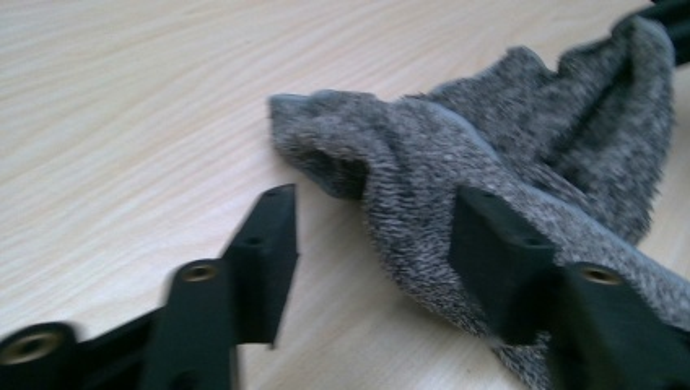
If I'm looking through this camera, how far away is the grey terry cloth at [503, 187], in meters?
0.15 m
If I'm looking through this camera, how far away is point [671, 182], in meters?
0.23 m
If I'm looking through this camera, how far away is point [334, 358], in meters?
0.15 m
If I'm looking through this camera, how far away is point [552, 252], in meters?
0.07 m
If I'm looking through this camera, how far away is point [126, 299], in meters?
0.15 m
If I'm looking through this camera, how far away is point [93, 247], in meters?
0.16 m
